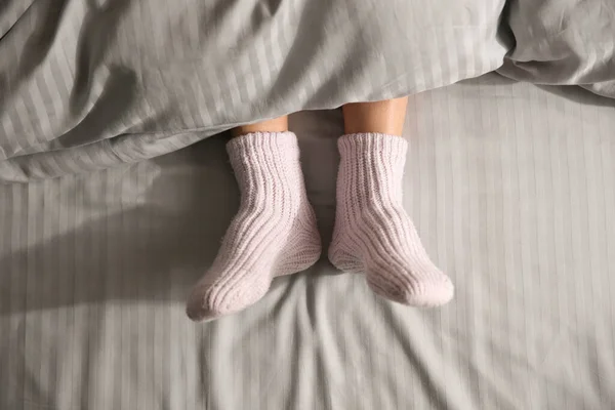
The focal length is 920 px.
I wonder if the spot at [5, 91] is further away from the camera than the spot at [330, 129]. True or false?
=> False
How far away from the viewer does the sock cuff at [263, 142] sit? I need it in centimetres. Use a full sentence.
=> The scene depth at the sock cuff at [263, 142] is 114.0 centimeters.
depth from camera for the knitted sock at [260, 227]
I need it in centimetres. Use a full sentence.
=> The scene depth at the knitted sock at [260, 227] is 110.3 centimeters.
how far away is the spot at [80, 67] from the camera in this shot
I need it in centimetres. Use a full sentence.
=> From the viewpoint of this photo, the spot at [80, 67] is 104.5 centimeters away.
